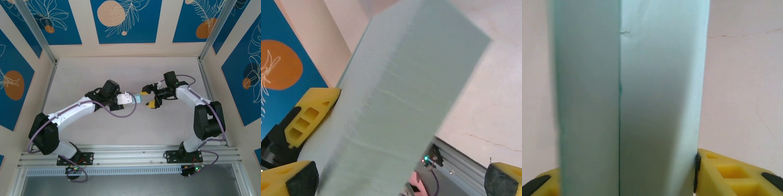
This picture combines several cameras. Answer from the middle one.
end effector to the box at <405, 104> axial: 0.008m
